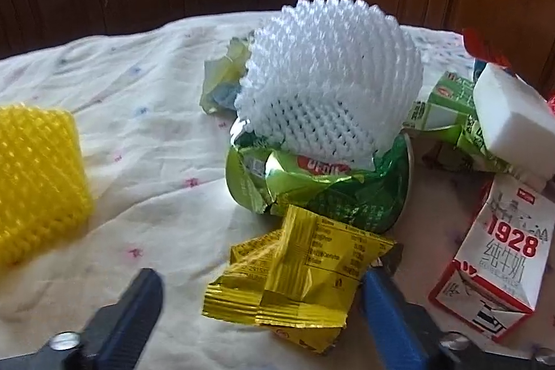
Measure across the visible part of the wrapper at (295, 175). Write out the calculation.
Real size ≈ 8.2 cm
Opposite edges: (226, 170), (409, 185)
Size in the image = √((409 − 226)² + (185 − 170)²) = 184 px
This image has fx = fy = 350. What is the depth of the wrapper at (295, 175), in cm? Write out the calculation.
Depth = focal length × real size ÷ size in the image = 350 × 8.2 ÷ 184 = 15.6 cm
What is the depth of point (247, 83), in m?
0.15
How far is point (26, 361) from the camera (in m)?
0.06
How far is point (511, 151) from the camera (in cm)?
14.9
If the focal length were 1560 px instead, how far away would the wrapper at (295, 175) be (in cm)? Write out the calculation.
Depth = focal length × real size ÷ size in the image = 1560 × 8.2 ÷ 184 = 69.5 cm
